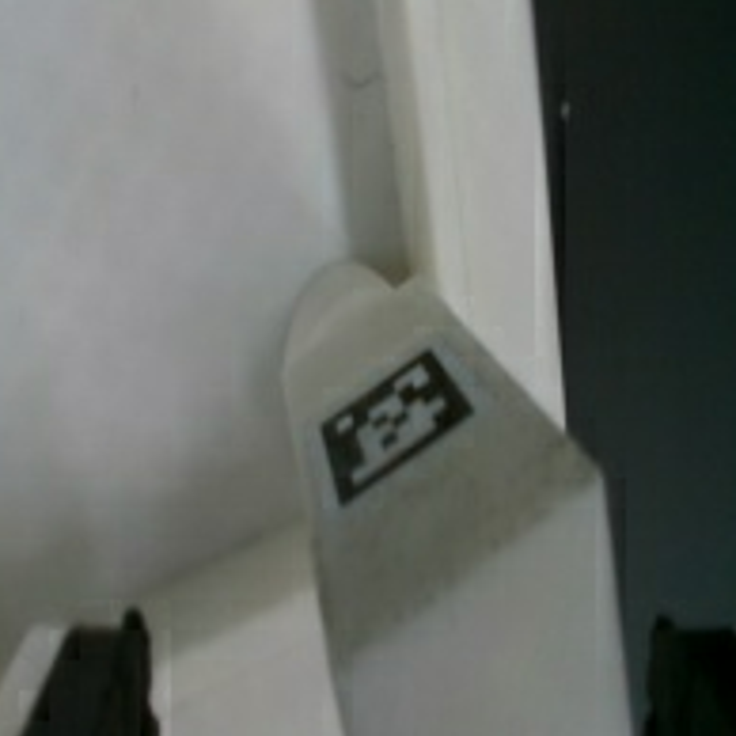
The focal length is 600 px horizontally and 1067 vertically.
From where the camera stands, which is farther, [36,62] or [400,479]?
[36,62]

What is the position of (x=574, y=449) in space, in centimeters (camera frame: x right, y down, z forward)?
(2.4, 0.5, 6.9)

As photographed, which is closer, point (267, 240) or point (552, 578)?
point (552, 578)

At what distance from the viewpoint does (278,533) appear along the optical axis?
0.157 meters

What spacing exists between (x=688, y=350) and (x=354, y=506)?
140 mm

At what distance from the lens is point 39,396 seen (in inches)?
5.54

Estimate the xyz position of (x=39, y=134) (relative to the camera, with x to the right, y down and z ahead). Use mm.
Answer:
(-74, -30, 134)

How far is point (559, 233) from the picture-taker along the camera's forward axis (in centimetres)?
16.7

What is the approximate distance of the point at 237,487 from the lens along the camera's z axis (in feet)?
0.503

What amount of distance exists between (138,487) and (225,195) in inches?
1.81

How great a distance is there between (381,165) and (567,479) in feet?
0.309

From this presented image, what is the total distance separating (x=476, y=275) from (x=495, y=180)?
1.2 cm

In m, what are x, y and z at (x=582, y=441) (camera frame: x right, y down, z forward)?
(0.062, 0.012, 0.176)

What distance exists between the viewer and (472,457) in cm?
7.7

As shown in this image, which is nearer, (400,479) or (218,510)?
(400,479)

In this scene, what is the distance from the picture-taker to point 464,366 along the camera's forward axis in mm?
94

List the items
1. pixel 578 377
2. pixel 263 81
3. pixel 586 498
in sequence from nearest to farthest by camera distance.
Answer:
pixel 586 498 < pixel 263 81 < pixel 578 377

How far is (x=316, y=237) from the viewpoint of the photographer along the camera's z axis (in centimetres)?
15.0

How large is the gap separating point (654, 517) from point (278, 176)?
0.126m

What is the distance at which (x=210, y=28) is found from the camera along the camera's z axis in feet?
0.457

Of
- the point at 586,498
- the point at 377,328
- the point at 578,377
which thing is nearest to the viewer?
the point at 586,498

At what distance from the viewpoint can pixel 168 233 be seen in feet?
0.468

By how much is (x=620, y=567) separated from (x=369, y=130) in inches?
4.22
